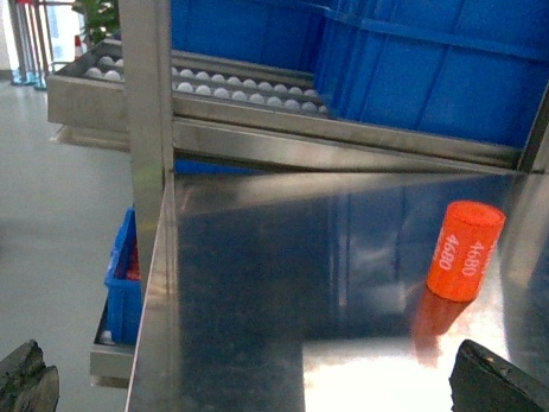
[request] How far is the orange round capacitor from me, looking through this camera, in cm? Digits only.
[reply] 40.4
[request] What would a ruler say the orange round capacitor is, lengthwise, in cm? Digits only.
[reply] 9.0
